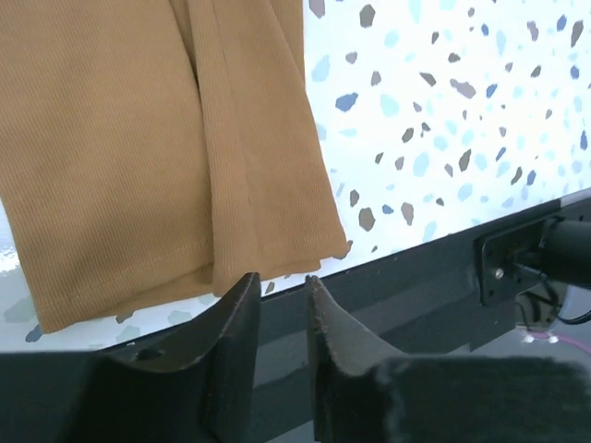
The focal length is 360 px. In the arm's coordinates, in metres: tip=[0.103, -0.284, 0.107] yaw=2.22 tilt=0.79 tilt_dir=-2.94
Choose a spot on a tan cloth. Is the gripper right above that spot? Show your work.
Tan cloth: at (157, 184)
Where the gripper would land: (233, 245)
Offset right in the picture ≈ -0.042 m
Offset up in the picture ≈ 0.037 m
Picture right, in the arm's axes = (cos(yaw), sin(yaw)) = (cos(2.22), sin(2.22)) = (-0.605, 0.797)
Picture up, in the arm's axes = (-sin(yaw), cos(yaw)) = (-0.797, -0.605)
Move = offset right × picture right + offset up × picture up = -0.042 × (-0.605, 0.797) + 0.037 × (-0.797, -0.605) = (-0.004, -0.056) m
Target = tip + move = (0.103, -0.284) + (-0.004, -0.056) = (0.099, -0.340) m
Distance to move = √((-0.004)² + (-0.056)²) = 0.056 m
Lined up (within 0.02 m)? 0.056 ≥ 0.02, so no
